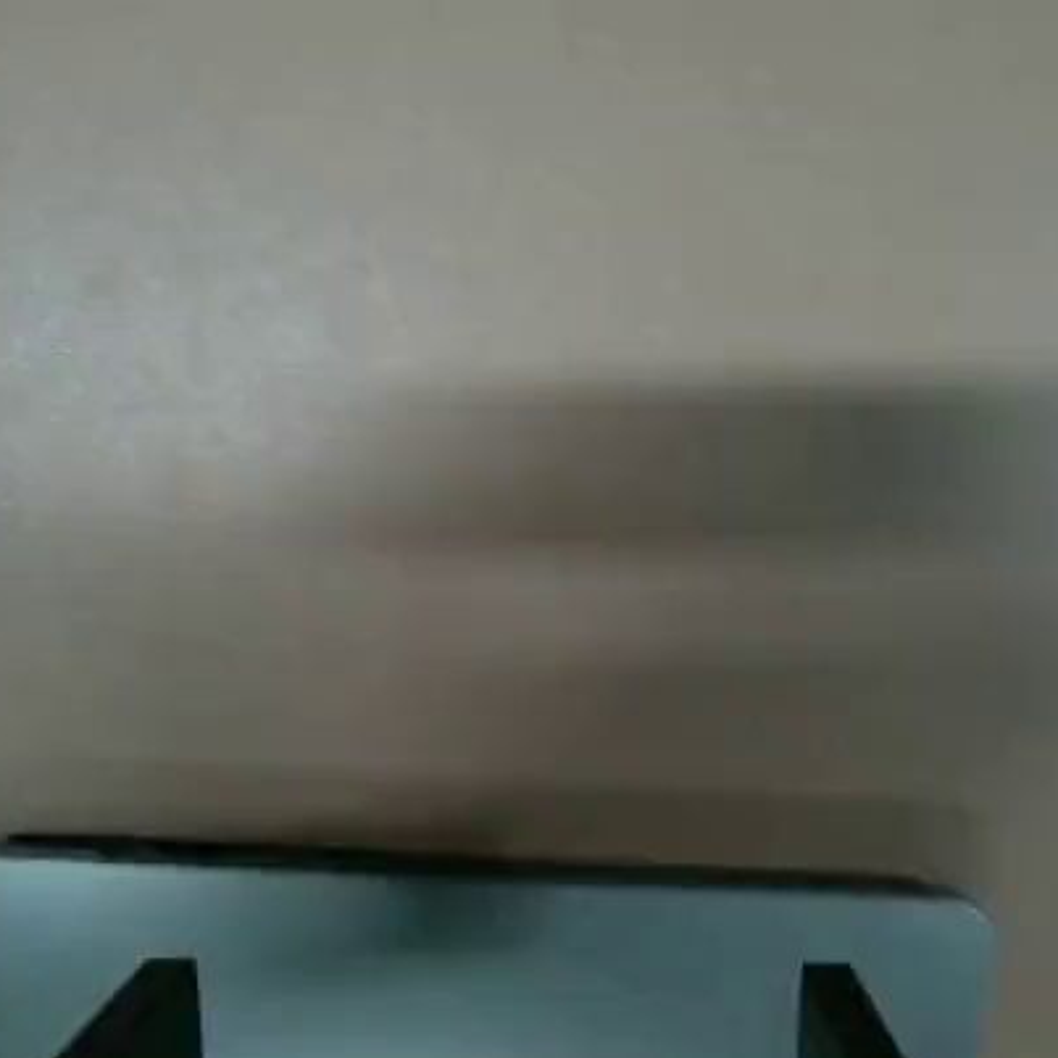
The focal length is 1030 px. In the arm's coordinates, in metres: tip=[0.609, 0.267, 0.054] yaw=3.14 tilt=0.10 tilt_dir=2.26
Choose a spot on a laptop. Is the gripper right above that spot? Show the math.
Laptop: at (464, 1043)
Spot straight below the gripper: (506, 852)
Gap right in the image ~ -0.010 m
Gap up in the image ~ -0.038 m
Image right, in the arm's axes = (cos(yaw), sin(yaw)) = (cos(3.14), sin(3.14)) = (-1.000, 0.002)
Image up, in the arm's axes = (-sin(yaw), cos(yaw)) = (-0.002, -1.000)
Move = gap right * image right + gap up * image up = -0.010 * (-1.000, 0.002) + (-0.038) * (-0.002, -1.000) = (0.010, 0.038) m
Target = tip + move = (0.609, 0.267) + (0.010, 0.038) = (0.619, 0.305) m
Length of the move = sqrt(0.010**2 + 0.038**2) = 0.039 m
Lined up (within 0.02 m)? 0.039 >= 0.02, so no
